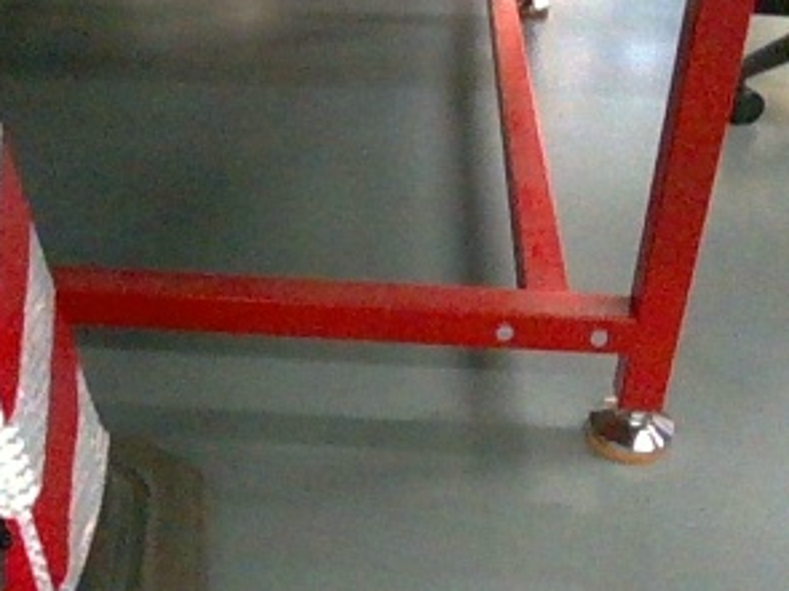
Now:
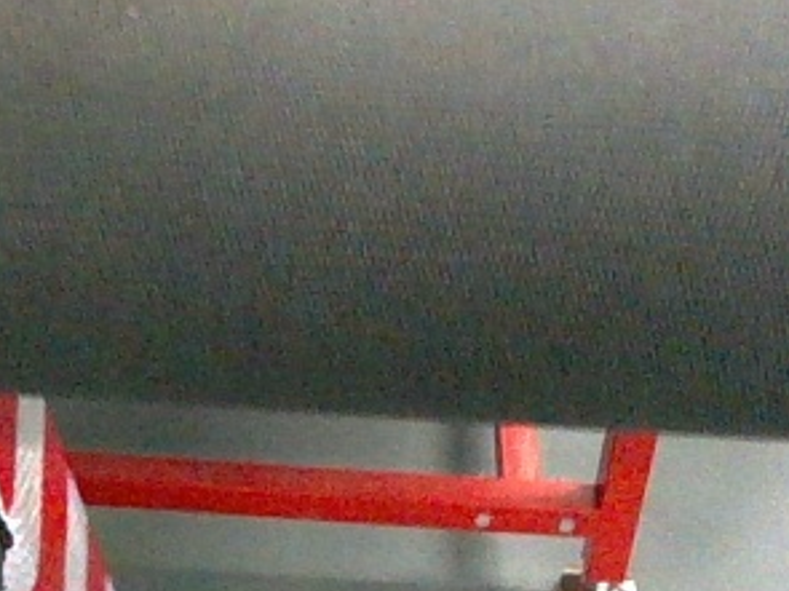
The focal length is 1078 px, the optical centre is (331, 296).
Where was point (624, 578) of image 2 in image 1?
[661, 410]
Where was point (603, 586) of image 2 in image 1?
[637, 417]
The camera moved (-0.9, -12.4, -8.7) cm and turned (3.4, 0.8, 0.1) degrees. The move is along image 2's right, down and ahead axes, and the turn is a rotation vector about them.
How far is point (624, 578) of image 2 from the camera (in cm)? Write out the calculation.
In image 1: (661, 410)
Lens distortion: small
With the camera's turn undone = (661, 410) rotated by (-3.4, -0.8, -0.1) degrees = (647, 474)
Disparity in y = 474 - 578 = -104 px
Pixels from centre = 474 - 296 = 178 px
Depth = (focal length * move down - pixels from centre * move ahead) / disparity = (1078 * (-12.4) - 178 * (-8.7)) / (-104) = (-13367.2 - (-1548.6)) / (-104) = -11818.6 / (-104) = 113.6 cm
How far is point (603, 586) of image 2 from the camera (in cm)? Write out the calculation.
In image 1: (637, 417)
Lens distortion: small
With the camera's turn undone = (637, 417) rotated by (-3.4, -0.8, -0.1) degrees = (624, 481)
Disparity in y = 481 - 586 = -105 px
Pixels from centre = 481 - 296 = 185 px
Depth = (focal length * move down - pixels from centre * move ahead) / disparity = (1078 * (-12.4) - 185 * (-8.7)) / (-105) = (-13367.2 - (-1609.5)) / (-105) = -11757.7 / (-105) = 112.0 cm
